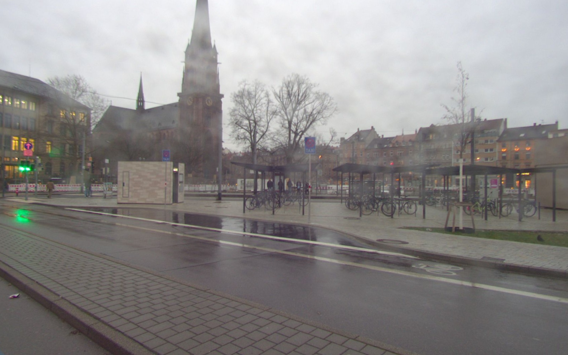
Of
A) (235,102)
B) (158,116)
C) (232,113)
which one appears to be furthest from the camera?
(232,113)

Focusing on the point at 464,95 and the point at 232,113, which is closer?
the point at 464,95

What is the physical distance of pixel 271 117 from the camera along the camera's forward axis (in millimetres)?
68232

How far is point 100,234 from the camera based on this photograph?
9.90m

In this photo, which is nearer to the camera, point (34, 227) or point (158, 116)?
point (34, 227)

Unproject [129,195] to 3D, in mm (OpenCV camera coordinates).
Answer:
(-10263, 1163, 23008)

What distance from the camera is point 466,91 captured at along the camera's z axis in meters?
12.9

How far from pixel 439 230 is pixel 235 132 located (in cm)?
5524

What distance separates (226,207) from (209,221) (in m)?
8.57

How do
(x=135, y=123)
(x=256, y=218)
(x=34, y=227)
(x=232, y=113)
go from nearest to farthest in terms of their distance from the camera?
(x=34, y=227) → (x=256, y=218) → (x=232, y=113) → (x=135, y=123)

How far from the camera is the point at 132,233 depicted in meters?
22.8

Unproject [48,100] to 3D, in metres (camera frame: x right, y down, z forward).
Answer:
(-43.72, -13.87, 62.96)

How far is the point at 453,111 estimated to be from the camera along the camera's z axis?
13.2m

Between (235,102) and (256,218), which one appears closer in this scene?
(256,218)

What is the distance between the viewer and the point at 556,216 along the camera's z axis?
1924cm

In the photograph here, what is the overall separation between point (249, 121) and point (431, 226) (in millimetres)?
50987

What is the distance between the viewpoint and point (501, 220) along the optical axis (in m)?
17.4

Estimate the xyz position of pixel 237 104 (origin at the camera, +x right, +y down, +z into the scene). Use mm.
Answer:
(-8706, -13063, 64653)

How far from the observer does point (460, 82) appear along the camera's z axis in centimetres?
1294

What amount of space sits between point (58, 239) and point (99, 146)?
2409 inches

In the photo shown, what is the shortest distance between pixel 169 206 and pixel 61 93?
54571 mm

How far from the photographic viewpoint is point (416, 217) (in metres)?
18.2

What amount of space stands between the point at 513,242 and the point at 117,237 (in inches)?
842
